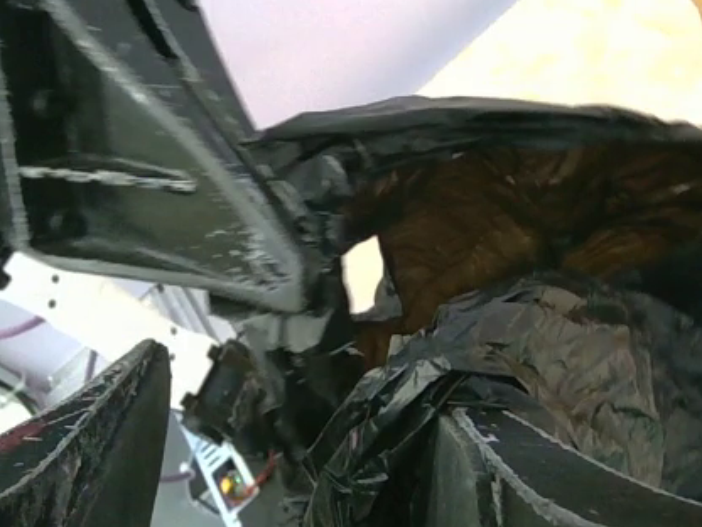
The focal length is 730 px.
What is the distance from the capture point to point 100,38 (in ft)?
0.481

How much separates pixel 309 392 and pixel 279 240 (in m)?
0.035

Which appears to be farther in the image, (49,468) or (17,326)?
(17,326)

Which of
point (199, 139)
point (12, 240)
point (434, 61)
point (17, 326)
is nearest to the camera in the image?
point (199, 139)

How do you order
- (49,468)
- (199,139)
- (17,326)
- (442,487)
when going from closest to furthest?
(49,468) < (442,487) < (199,139) < (17,326)

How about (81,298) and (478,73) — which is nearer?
(81,298)

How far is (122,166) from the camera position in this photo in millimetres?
162

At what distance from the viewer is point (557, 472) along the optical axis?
8.4cm

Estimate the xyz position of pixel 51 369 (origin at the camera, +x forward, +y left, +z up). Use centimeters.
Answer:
(91.6, 38.7, -13.6)

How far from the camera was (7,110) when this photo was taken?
0.529ft

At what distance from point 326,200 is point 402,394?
2.04 inches

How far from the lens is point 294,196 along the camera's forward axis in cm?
15.1

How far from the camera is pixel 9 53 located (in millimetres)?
158

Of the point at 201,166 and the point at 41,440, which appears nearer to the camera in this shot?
the point at 41,440

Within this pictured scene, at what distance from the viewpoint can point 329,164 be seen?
0.161m

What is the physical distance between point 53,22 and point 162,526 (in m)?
0.685

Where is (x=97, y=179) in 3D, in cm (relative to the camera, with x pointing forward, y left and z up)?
(16.4, 5.9, 1.9)

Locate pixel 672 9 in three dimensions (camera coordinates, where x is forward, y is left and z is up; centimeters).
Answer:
(80.2, -34.4, 27.4)

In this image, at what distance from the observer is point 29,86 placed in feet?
0.535

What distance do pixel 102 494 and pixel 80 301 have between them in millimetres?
486

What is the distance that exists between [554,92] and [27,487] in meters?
0.817

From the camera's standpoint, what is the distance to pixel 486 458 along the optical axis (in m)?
0.087

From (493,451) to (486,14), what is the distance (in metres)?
0.984
